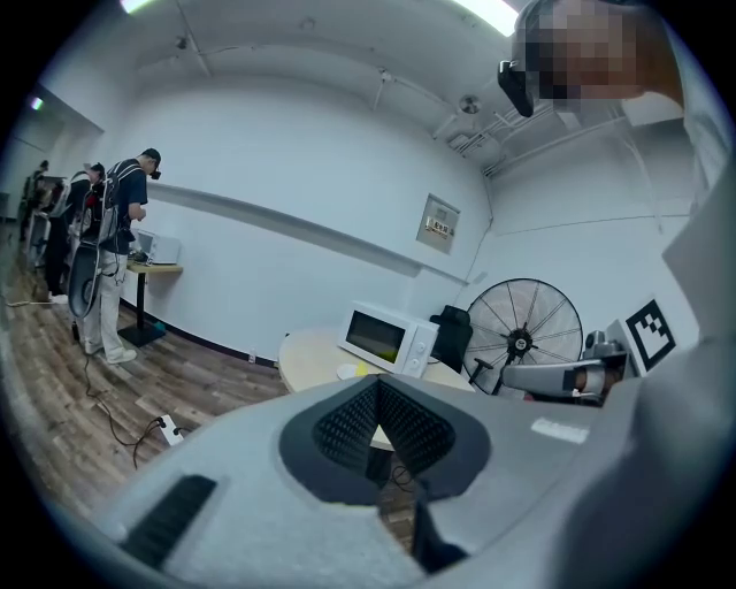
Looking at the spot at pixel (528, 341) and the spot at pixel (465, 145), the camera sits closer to the spot at pixel (528, 341).
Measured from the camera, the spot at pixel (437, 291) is 1.8 m away.
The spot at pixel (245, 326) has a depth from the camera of 1.5 m.
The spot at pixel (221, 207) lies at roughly 1.3 m from the camera.
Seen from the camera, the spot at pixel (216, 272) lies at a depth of 1.3 m.
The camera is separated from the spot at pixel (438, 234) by 1.7 m.
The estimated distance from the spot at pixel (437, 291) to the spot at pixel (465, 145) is 1.8 m.
